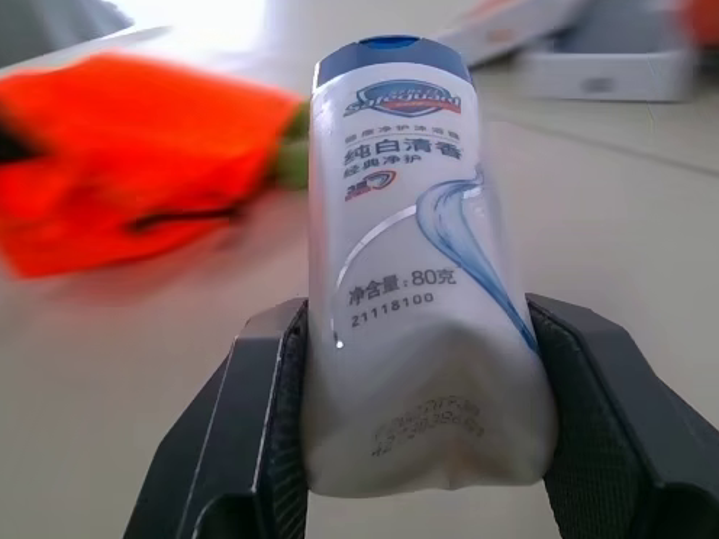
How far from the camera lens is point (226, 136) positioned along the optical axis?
0.298 meters

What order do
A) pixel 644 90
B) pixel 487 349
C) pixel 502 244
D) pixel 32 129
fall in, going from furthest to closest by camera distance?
1. pixel 644 90
2. pixel 32 129
3. pixel 502 244
4. pixel 487 349

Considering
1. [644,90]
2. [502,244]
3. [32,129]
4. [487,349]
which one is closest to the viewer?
[487,349]

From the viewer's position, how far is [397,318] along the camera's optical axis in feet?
0.247

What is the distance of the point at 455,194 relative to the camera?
0.311ft

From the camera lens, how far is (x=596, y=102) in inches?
14.11

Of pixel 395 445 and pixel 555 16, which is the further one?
pixel 555 16

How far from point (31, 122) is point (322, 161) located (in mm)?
202

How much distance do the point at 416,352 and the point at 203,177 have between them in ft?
0.758

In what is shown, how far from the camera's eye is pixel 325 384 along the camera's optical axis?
0.252ft

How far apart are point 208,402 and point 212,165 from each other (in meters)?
0.231

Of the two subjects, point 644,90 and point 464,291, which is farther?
point 644,90

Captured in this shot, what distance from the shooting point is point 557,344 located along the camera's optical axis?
0.077 m

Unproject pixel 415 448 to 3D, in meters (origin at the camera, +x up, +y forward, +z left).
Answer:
(-0.024, 0.076, -0.008)

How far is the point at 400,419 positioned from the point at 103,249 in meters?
0.233

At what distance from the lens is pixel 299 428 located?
7.7cm

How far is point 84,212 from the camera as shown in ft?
0.855

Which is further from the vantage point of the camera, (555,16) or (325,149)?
(555,16)

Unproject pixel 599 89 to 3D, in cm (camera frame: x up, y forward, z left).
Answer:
(11.2, 35.6, -14.9)

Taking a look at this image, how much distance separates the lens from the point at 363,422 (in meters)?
0.074

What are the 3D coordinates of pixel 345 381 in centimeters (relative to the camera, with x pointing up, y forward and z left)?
(-1.5, 7.5, 0.2)

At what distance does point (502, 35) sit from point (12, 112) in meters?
0.309
